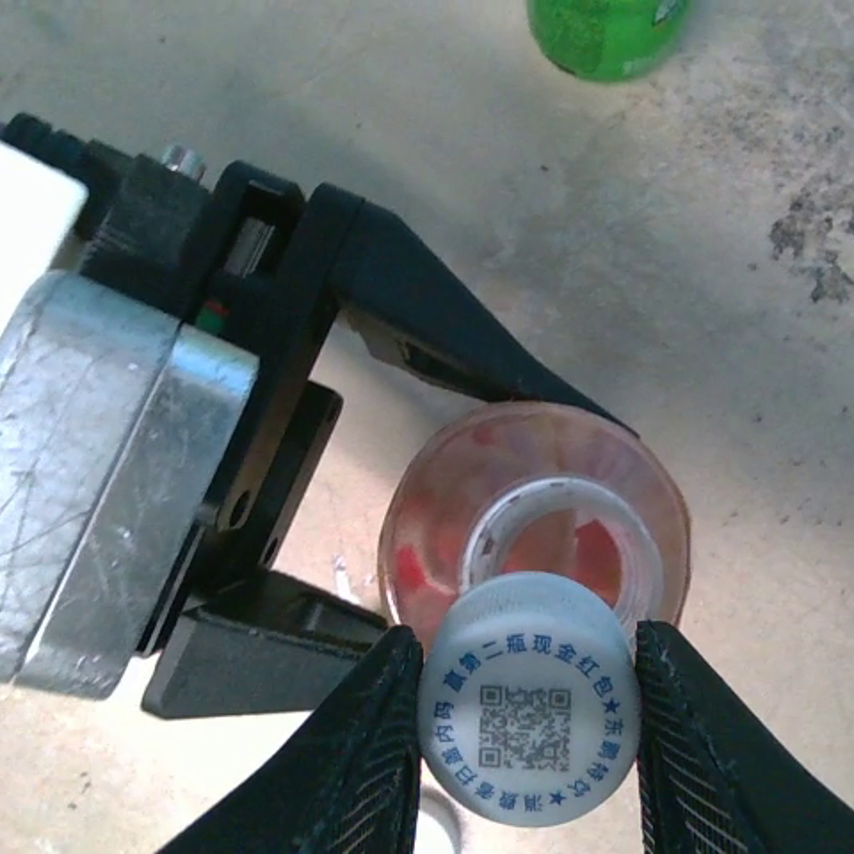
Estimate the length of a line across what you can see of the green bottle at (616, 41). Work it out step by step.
Physical span ≈ 5.7 cm
Endpoints: (536, 41), (675, 41)
Span in pixels = 675 − 536 = 139 px
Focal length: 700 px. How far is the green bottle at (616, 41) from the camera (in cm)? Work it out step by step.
Distance from the camera = focal length × physical span ÷ span in pixels = 700 × 5.7 ÷ 139 = 28.7 cm
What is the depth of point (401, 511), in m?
0.144
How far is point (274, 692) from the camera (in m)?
0.139
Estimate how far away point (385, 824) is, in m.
0.078
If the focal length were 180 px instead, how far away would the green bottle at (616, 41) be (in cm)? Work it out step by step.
Distance from the camera = focal length × physical span ÷ span in pixels = 180 × 5.7 ÷ 139 = 7.4 cm
